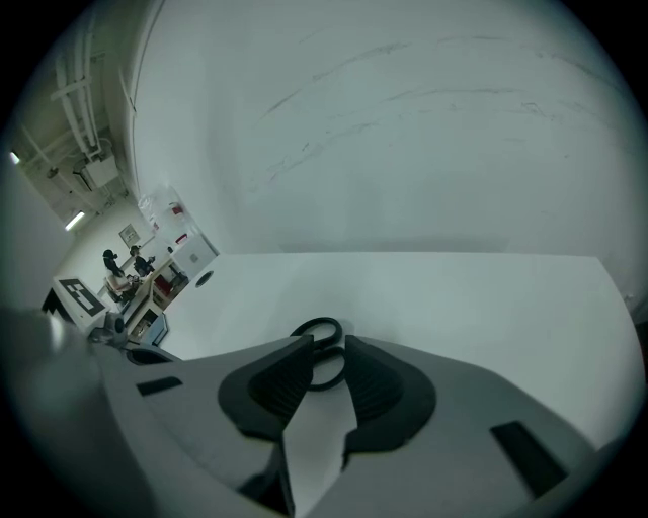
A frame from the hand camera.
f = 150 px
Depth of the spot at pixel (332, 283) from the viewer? 189 millimetres
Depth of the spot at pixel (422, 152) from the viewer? 231 millimetres
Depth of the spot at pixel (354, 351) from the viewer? 90 millimetres
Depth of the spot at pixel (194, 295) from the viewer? 320 millimetres
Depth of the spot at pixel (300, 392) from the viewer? 80 millimetres
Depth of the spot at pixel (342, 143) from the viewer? 287 millimetres
